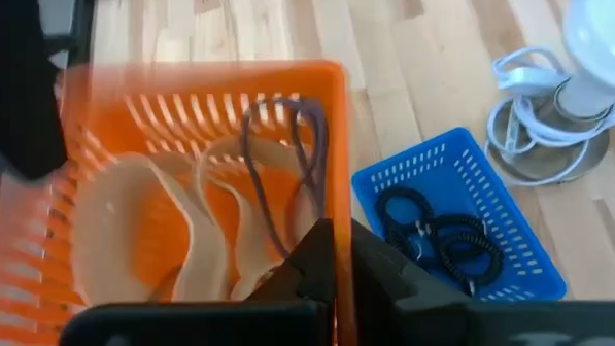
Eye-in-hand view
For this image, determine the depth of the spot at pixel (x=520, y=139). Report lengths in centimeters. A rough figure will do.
approx. 31cm
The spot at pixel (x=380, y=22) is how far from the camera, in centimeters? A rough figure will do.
approx. 42cm
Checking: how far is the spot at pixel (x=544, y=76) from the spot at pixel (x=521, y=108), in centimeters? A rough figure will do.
approx. 3cm
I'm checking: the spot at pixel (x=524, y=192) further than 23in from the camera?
nope
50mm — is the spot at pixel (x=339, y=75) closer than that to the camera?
nope
